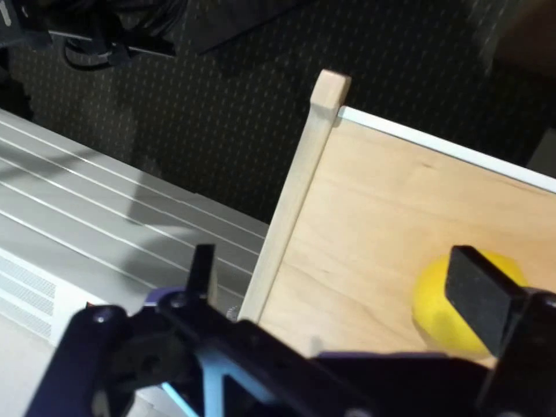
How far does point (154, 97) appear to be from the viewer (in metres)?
1.16

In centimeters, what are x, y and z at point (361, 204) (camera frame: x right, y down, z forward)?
(6.4, -0.3, 33.1)

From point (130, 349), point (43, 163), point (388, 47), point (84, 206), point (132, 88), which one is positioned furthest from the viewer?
point (132, 88)

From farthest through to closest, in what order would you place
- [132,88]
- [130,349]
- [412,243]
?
[132,88] → [412,243] → [130,349]

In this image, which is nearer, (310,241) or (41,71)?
(310,241)

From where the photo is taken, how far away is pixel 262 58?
3.417 feet

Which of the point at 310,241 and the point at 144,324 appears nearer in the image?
the point at 144,324

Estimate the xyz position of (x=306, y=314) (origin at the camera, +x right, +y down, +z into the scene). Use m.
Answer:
(0.024, 0.093, 0.373)

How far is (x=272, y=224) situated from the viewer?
0.36 m

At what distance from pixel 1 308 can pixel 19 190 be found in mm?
223

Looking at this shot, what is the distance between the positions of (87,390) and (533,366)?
3.46 inches

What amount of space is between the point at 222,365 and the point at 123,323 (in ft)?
0.10

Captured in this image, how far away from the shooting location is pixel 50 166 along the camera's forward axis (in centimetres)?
86.5

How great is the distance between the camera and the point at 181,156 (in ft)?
3.90

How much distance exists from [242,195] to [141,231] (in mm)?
448

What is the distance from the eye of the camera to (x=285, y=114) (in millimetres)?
1067

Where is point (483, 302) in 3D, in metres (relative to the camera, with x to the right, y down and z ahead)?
(0.065, 0.030, 0.138)

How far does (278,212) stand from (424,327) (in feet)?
0.46

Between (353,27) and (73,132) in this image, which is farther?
(73,132)

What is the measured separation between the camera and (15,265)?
581 millimetres

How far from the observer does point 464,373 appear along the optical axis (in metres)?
0.09

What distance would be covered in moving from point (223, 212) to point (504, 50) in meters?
0.66

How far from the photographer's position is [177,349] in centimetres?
11.1
